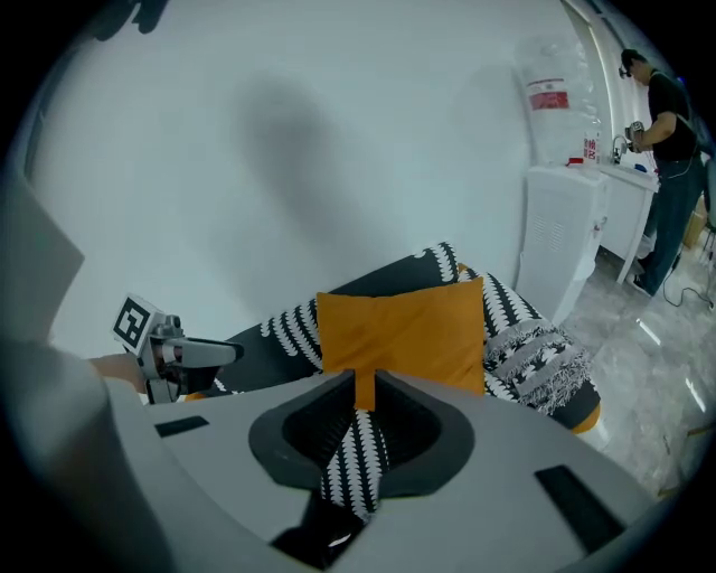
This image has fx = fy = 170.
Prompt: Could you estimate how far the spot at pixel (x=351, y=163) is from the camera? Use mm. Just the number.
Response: 424

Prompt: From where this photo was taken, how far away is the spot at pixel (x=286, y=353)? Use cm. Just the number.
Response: 65.1

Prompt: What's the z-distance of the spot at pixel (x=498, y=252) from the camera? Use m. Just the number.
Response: 0.639

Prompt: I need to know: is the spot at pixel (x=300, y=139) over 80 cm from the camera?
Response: Nope.

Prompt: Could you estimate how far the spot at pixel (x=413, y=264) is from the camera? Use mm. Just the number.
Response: 582

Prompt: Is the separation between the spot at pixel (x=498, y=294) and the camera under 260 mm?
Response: Nope.

